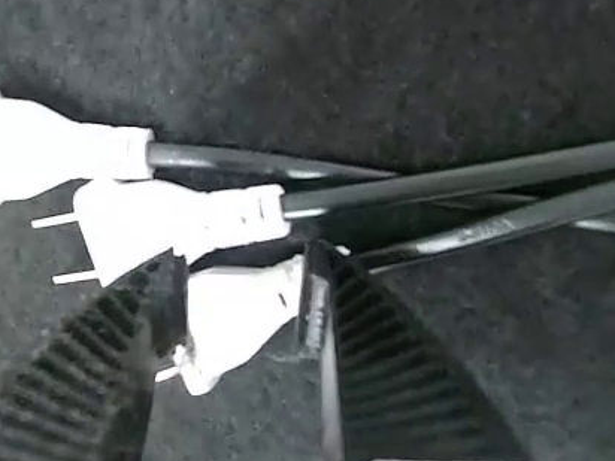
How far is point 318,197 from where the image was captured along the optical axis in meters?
0.12

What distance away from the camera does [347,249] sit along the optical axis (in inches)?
4.93

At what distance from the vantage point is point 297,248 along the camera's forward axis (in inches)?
5.04

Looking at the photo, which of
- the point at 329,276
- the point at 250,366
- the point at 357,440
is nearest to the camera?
the point at 357,440

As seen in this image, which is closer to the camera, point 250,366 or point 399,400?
point 399,400

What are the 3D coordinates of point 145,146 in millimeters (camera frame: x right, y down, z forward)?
(-30, -16, 125)

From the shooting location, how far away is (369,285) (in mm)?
114

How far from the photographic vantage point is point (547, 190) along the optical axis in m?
0.11

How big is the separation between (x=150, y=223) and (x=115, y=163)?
1.3 cm

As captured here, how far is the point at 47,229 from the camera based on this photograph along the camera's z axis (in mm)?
143

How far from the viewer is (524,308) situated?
121 mm

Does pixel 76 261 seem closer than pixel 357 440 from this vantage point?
No

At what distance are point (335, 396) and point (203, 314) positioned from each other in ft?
0.13

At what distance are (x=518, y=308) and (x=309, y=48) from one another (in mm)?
57

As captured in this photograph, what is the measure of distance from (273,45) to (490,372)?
70 millimetres

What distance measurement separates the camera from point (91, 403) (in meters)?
0.09

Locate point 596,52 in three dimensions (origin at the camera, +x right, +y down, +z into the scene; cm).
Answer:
(4.2, -2.6, 10.2)

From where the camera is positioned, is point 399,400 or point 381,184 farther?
point 381,184

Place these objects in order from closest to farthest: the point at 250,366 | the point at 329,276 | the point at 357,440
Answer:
the point at 357,440, the point at 329,276, the point at 250,366

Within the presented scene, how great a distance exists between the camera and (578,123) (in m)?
0.11

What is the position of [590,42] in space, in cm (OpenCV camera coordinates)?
(4.1, -2.8, 10.2)

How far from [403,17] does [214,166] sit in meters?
0.04
